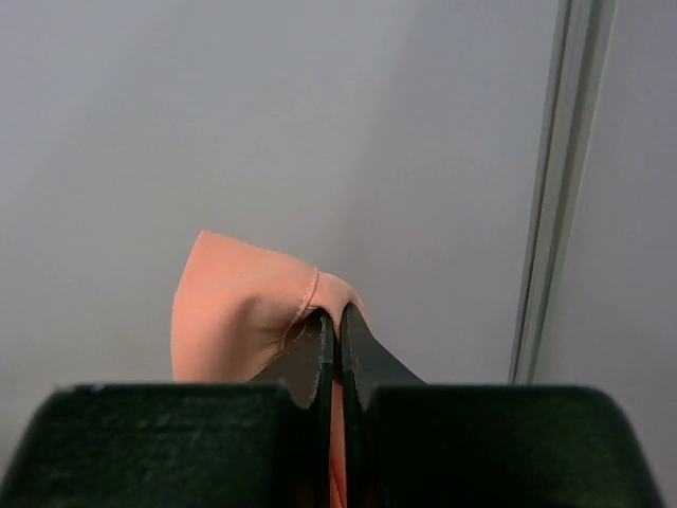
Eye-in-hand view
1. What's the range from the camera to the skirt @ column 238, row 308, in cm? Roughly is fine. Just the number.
12
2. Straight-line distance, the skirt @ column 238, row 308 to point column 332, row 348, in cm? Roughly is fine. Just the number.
3
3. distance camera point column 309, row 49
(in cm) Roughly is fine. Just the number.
34
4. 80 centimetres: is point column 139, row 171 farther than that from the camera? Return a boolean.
false
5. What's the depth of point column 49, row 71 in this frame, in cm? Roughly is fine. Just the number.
32
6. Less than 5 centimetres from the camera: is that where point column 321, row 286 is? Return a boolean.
false
